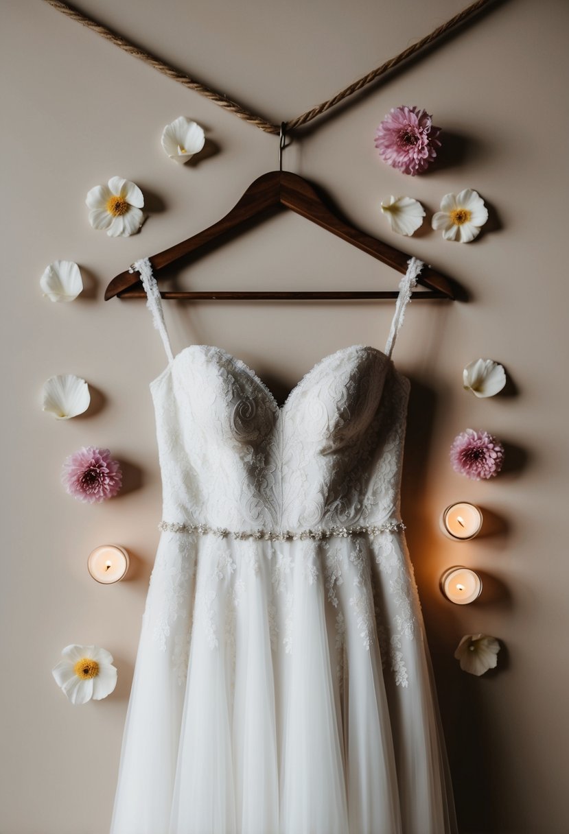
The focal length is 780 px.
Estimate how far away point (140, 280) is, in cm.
101.6
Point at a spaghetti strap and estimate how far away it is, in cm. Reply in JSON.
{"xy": [403, 300], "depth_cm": 101.4}
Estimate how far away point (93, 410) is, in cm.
103.4
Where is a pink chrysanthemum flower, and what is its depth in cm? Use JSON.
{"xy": [407, 139], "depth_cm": 103.4}
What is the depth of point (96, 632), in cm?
101.6
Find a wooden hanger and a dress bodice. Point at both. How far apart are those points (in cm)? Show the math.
Wooden hanger: pixel (260, 205), depth ≈ 102.3 cm
Dress bodice: pixel (276, 441), depth ≈ 96.7 cm
Offset across the image ≈ 30.9 cm
Depth offset = 102.3 − 96.7 = 5.6 cm
Distance = √(offset across the image² + depth offset²) = √(30.9² + 5.6²) = 31.4 cm
